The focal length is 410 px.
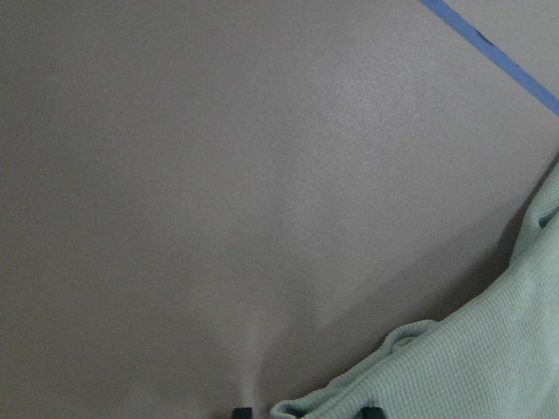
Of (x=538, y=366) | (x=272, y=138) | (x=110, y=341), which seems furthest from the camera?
(x=538, y=366)

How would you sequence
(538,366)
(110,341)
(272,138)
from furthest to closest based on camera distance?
(538,366)
(272,138)
(110,341)

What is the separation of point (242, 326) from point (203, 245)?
0.035 m

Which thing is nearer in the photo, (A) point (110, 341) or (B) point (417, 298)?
(A) point (110, 341)

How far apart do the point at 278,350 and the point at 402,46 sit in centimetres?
15.6

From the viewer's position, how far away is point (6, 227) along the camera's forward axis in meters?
0.136

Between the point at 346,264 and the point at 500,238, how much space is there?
95mm

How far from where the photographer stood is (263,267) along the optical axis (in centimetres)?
16.6

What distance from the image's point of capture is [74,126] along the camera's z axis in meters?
0.146

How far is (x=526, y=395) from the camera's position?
19.3 cm

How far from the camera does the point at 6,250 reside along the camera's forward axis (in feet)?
0.445

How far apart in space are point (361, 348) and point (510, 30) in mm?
197

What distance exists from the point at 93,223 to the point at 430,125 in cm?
16.1

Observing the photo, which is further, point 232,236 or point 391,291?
point 391,291

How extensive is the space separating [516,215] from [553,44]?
0.112 meters

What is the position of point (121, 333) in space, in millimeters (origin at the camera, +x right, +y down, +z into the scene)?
(-57, 44, 147)

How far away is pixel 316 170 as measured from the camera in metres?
0.178

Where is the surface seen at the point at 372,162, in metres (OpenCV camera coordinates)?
(0.043, -0.023, 0.189)

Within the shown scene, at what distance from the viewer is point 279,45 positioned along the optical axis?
179 mm

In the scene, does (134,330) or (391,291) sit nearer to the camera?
(134,330)

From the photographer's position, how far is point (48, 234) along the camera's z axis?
14.1 centimetres

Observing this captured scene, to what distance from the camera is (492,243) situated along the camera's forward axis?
21.3cm

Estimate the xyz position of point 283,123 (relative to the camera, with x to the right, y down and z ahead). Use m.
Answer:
(0.002, -0.038, 0.176)
